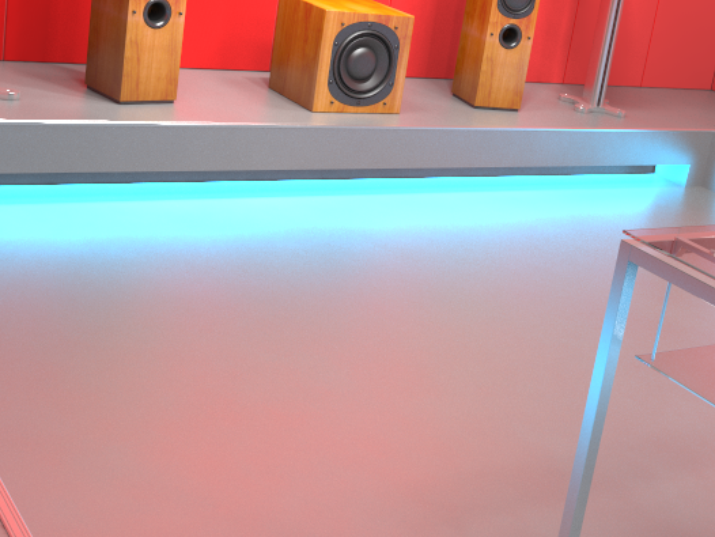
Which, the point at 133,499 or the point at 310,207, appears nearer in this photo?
the point at 133,499

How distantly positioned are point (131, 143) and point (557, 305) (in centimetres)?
137

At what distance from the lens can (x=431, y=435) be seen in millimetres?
2588

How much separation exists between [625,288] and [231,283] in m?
1.64

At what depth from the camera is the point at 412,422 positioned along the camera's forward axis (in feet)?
8.65

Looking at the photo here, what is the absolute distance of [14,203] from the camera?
11.9 ft

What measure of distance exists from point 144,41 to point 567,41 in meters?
2.28

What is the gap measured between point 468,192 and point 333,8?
2.79 ft

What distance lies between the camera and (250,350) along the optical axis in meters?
2.88

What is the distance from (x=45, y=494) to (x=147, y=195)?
1.79 metres

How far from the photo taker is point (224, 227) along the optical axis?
368 cm

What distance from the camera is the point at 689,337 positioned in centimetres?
334

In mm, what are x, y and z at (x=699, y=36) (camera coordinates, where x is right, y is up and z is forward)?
(1701, 1158, 5827)

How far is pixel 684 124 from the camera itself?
16.4 ft

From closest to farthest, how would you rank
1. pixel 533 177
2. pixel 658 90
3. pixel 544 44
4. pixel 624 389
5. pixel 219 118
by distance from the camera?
pixel 624 389
pixel 219 118
pixel 533 177
pixel 544 44
pixel 658 90

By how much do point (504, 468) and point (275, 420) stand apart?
0.49m

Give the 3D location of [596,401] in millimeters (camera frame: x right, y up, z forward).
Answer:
(370, -207, 1856)

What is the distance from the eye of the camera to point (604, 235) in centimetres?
416

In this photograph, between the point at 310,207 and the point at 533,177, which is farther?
the point at 533,177

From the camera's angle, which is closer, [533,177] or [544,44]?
[533,177]

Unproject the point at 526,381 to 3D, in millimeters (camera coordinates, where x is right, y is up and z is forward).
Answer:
(410, -273, 2914)

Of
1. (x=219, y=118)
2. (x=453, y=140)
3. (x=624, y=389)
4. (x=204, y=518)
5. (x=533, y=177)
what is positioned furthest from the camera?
(x=533, y=177)

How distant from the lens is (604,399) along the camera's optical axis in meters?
1.86
